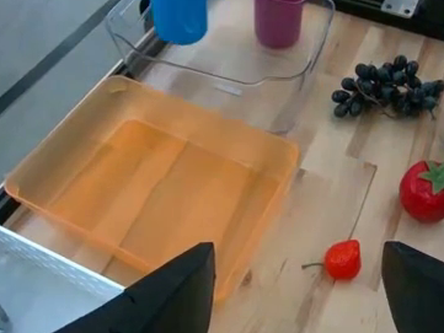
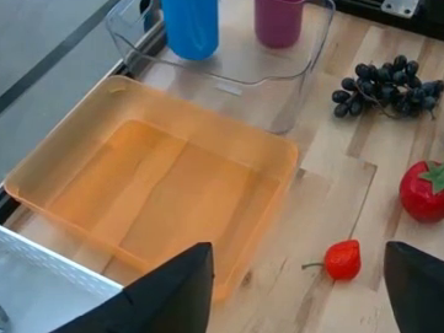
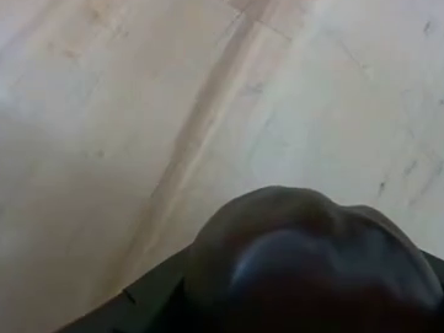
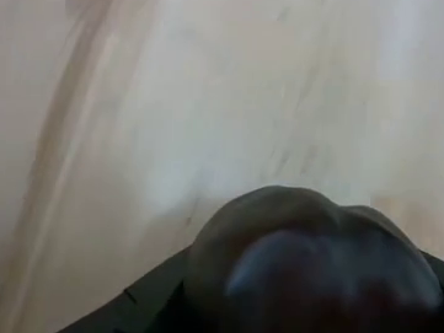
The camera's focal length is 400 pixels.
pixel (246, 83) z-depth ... 12.9 cm.
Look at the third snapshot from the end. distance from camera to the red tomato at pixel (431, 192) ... 38.7 cm.
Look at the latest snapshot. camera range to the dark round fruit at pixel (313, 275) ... 6.8 cm.
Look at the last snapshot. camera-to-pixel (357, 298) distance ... 6.6 cm.
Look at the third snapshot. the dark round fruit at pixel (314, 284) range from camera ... 6.9 cm.
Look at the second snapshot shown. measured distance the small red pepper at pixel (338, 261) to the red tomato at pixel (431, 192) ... 12.0 cm.
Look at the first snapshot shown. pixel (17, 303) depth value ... 40.8 cm.
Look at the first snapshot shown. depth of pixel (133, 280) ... 41.8 cm.
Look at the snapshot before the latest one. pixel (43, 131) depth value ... 11.6 cm.
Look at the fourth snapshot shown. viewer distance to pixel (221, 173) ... 12.3 cm.
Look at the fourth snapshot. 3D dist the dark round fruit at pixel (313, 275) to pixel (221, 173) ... 6.0 cm.
